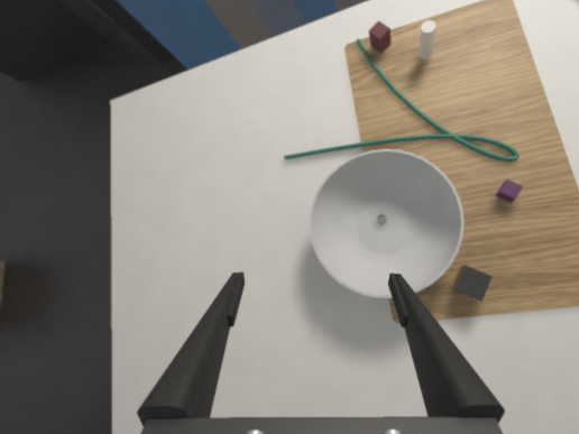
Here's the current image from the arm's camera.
(1) Is the bowl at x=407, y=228 positioned less than 70 centimetres from the arm's fingertips? (yes/no)
Solution: Yes.
(2) Is the block at x=471, y=283 positioned less than 50 centimetres from the arm's fingertips? (yes/no)
Solution: Yes.
(3) Is the block at x=379, y=37 positioned less than 30 centimetres from the arm's fingertips? (yes/no)
Solution: No.
(4) Is the block at x=508, y=191 positioned less than 20 centimetres from the arm's fingertips? (yes/no)
Solution: No.
(5) Is the cylinder positioned less than 96 centimetres from the arm's fingertips? (yes/no)
Solution: Yes.
(6) Is the spot at pixel x=371, y=134 positioned less than 70 centimetres from the arm's fingertips? (yes/no)
Solution: Yes.
(7) Along the hand's own axes, what displacement gets it to the spot at pixel x=296, y=371?
Solution: 2.4 centimetres left / 31.4 centimetres down / 16.1 centimetres forward.
